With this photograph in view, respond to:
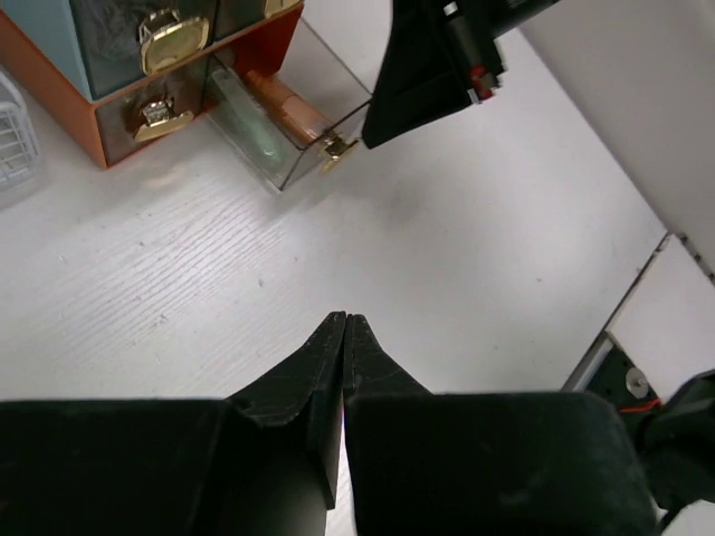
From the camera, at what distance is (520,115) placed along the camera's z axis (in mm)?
476

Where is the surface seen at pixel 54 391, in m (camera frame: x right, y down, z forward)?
(-0.176, 0.067, 0.248)

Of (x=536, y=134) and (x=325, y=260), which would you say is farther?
(x=536, y=134)

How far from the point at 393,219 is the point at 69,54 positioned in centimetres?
24.5

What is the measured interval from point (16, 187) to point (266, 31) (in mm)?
193

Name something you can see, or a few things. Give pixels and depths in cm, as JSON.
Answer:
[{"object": "drawer", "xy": [280, 134], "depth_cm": 33.8}]

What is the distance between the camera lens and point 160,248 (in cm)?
29.2

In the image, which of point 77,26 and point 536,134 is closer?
point 77,26

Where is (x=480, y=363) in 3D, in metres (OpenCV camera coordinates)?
(0.102, 0.076, 0.370)

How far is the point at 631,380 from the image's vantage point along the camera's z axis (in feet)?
1.400

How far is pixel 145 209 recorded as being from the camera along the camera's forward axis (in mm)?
294

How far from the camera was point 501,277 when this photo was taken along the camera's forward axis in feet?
1.325

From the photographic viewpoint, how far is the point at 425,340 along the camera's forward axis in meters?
0.354

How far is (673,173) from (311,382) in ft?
1.872

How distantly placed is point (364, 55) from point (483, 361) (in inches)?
11.80

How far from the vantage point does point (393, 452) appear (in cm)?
3.1

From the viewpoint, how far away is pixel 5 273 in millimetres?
253

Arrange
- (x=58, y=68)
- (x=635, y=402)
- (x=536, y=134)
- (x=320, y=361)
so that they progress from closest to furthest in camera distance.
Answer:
(x=320, y=361)
(x=58, y=68)
(x=635, y=402)
(x=536, y=134)
